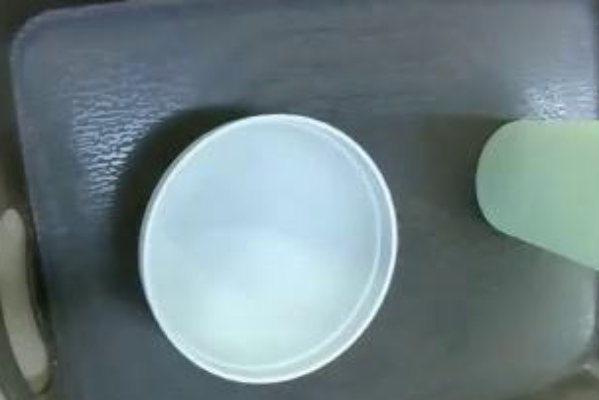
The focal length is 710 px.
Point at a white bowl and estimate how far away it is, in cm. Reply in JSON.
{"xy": [268, 237], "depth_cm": 33.7}
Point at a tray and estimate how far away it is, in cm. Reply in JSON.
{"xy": [103, 60], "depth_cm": 30.7}
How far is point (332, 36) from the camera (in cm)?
33.4
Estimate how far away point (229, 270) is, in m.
0.336
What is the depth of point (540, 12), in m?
0.367
